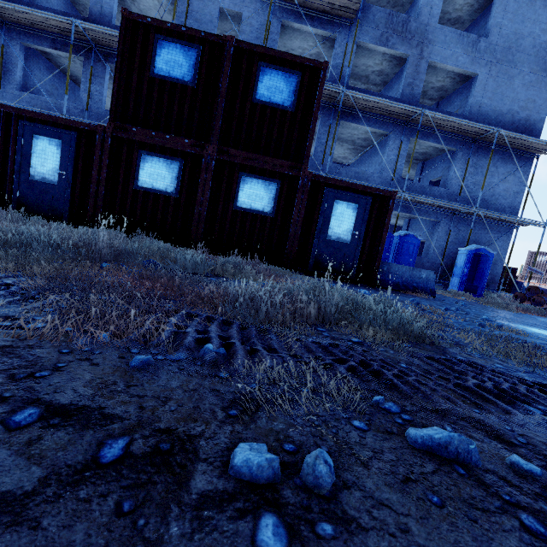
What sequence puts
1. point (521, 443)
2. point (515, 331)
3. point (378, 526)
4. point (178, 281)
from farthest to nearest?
point (515, 331)
point (178, 281)
point (521, 443)
point (378, 526)

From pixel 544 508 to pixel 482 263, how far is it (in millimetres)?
15788

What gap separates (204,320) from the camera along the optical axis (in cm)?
199

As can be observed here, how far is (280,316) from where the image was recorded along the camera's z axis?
2297 millimetres

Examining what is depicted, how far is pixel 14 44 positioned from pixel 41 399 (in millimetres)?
20227

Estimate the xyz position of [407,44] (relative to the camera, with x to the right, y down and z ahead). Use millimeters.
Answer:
(7023, -12048, 14359)

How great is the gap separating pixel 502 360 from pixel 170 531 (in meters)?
3.11

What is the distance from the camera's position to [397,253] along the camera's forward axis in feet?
42.1

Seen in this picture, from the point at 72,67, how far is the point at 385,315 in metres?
21.5

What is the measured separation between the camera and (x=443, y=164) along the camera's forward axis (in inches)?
671

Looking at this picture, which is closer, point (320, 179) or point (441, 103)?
point (320, 179)

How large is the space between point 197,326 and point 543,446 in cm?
187

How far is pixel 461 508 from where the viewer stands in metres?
0.82

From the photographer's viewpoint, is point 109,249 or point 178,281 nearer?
point 178,281

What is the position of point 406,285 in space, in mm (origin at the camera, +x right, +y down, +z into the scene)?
(3850, 334, 7922)

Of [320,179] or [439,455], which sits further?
[320,179]

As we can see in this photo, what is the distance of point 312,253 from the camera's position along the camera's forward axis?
286 inches

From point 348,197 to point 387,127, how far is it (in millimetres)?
10531

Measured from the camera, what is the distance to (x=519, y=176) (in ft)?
51.5

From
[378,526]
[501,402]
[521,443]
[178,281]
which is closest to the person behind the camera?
[378,526]

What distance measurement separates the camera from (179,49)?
6469 mm

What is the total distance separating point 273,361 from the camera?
1.53 metres

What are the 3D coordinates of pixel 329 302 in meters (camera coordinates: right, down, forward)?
(0.53, 0.28, 2.60)
